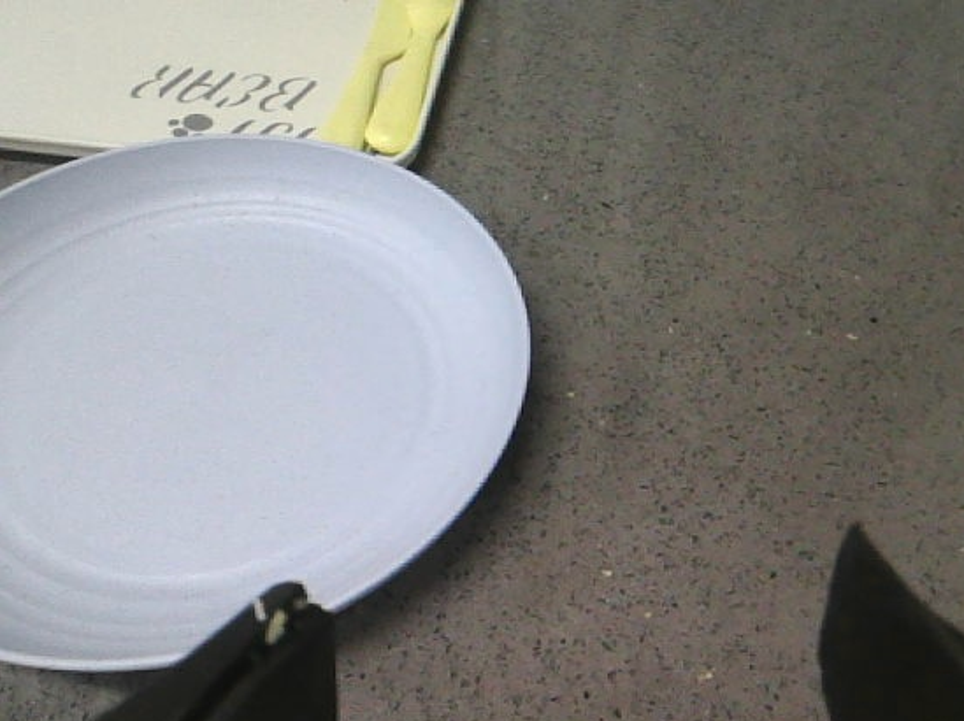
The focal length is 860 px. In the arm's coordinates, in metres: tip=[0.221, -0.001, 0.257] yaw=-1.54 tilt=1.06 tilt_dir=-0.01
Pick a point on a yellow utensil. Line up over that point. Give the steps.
Yellow utensil: at (404, 100)
Spot straight below the gripper: below the image
Error right in the image ≈ -0.068 m
Error up in the image ≈ 0.328 m
Image right, in the arm's axes = (cos(yaw), sin(yaw)) = (cos(-1.54), sin(-1.54)) = (0.031, -1.000)
Image up, in the arm's axes = (-sin(yaw), cos(yaw)) = (1.000, 0.031)
Move = error right × image right + error up × image up = -0.068 × (0.031, -1.000) + 0.328 × (1.000, 0.031) = (0.326, 0.078) m
Goal = tip + move = (0.221, -0.001) + (0.326, 0.078) = (0.547, 0.077) m
Length of the move = √(0.326² + 0.078²) = 0.335 m
Lined up to begin with (within 0.02 m)? 0.335 ≥ 0.02, so no
